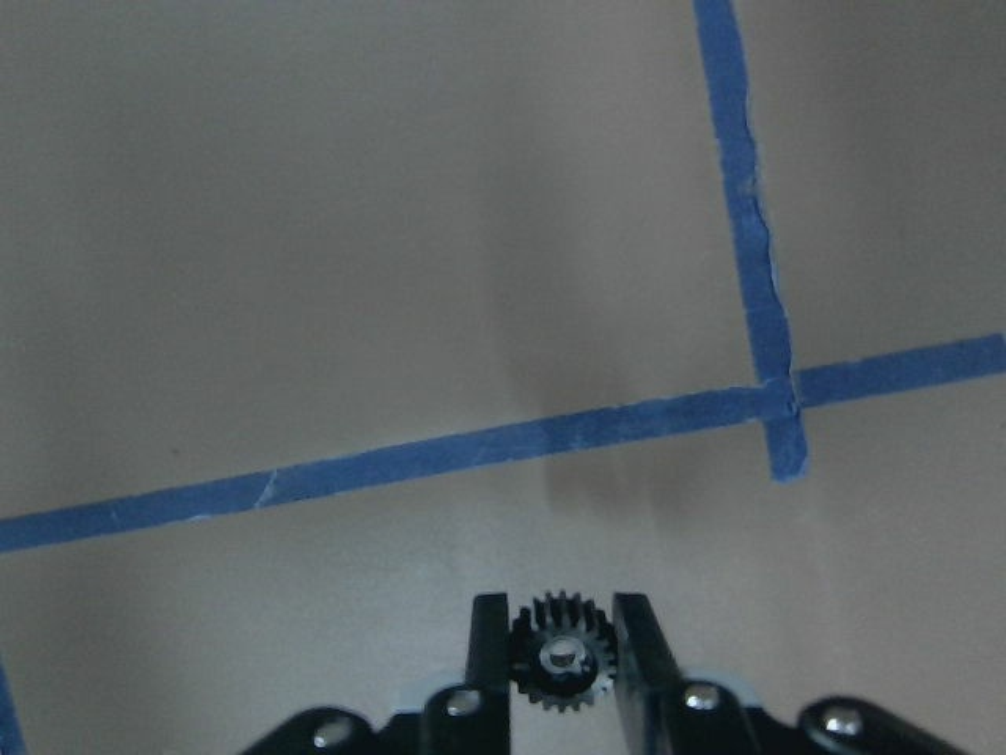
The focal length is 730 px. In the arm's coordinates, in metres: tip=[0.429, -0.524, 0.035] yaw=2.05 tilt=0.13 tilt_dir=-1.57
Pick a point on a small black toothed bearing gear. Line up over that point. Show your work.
Small black toothed bearing gear: at (561, 662)
Where the gripper would land: (560, 640)
Gap right in the picture: about 0.001 m
Gap up in the picture: about 0.005 m, after correcting for the viewing angle (in raw pixels, the point is below the landing spot)
Picture right, in the arm's axes = (cos(yaw), sin(yaw)) = (cos(2.05), sin(2.05)) = (-0.461, 0.887)
Picture up, in the arm's axes = (-sin(yaw), cos(yaw)) = (-0.887, -0.461)
Move = gap right * picture right + gap up * picture up = 0.001 * (-0.461, 0.887) + 0.005 * (-0.887, -0.461) = (-0.005, -0.001) m
Target = tip + move = (0.429, -0.524) + (-0.005, -0.001) = (0.424, -0.525) m
Length of the move = sqrt((-0.005)^2 + (-0.001)^2) = 0.005 m
Lined up before moving (within 0.02 m)? 0.005 < 0.02, so yes
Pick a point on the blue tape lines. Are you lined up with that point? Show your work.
Blue tape lines: at (777, 412)
Where the gripper would land: (560, 640)
Gap right in the picture: about 0.054 m
Gap up in the picture: about 0.046 m
Picture right, in the arm's axes = (cos(yaw), sin(yaw)) = (cos(2.05), sin(2.05)) = (-0.461, 0.887)
Picture up, in the arm's axes = (-sin(yaw), cos(yaw)) = (-0.887, -0.461)
Move = gap right * picture right + gap up * picture up = 0.054 * (-0.461, 0.887) + 0.046 * (-0.887, -0.461) = (-0.066, 0.027) m
Target = tip + move = (0.429, -0.524) + (-0.066, 0.027) = (0.363, -0.497) m
Length of the move = sqrt((-0.066)^2 + 0.027^2) = 0.071 m
Lined up (within 0.02 m)? 0.071 >= 0.02, so no
